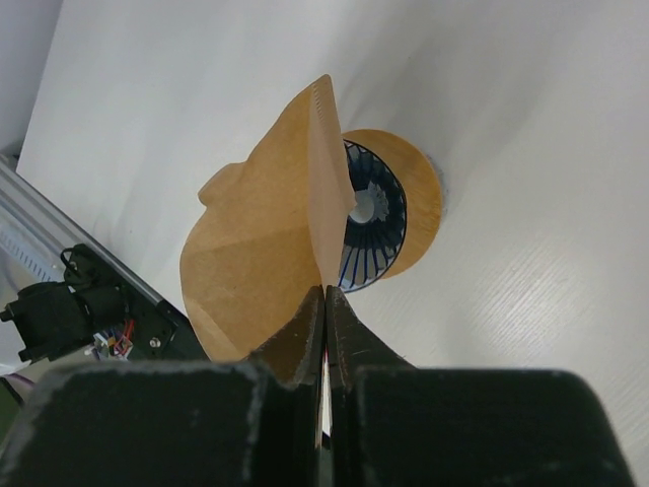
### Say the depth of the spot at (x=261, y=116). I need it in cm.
The camera is 45.2 cm from the spot at (x=261, y=116).

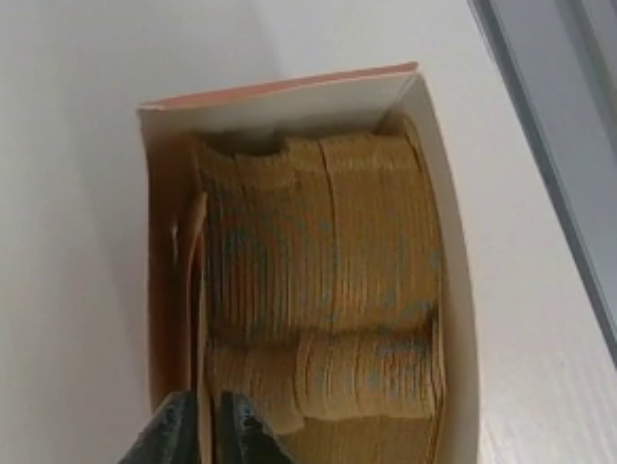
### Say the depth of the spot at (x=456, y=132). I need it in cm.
The camera is 28.3 cm from the spot at (x=456, y=132).

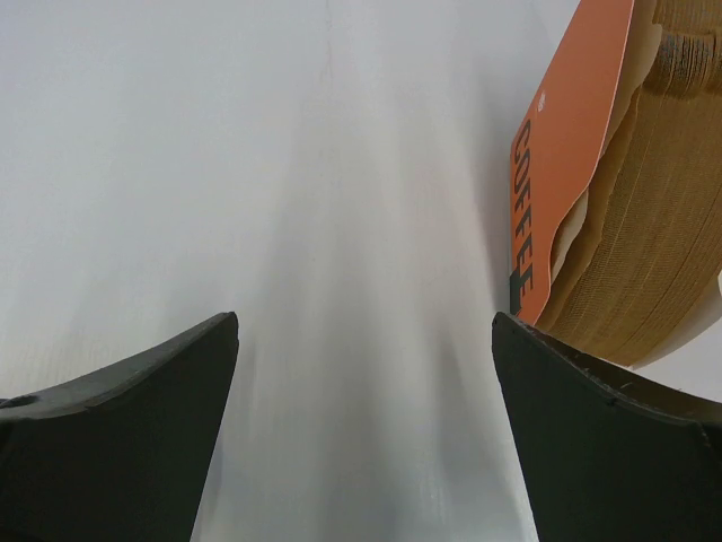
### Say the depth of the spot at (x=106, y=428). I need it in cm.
The camera is 7.6 cm from the spot at (x=106, y=428).

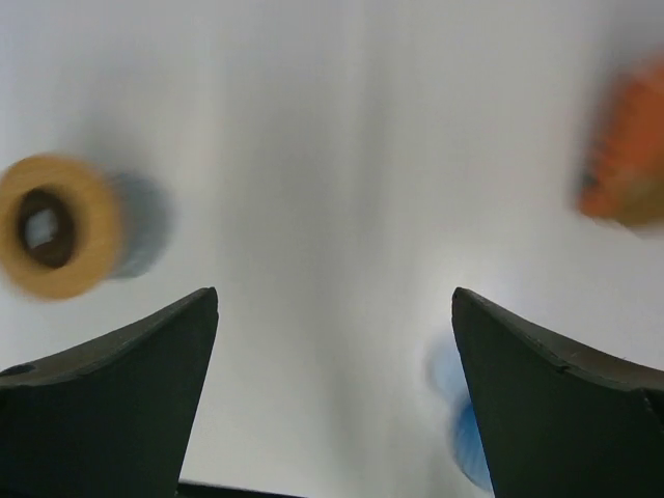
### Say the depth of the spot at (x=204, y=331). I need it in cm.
The camera is 13.7 cm from the spot at (x=204, y=331).

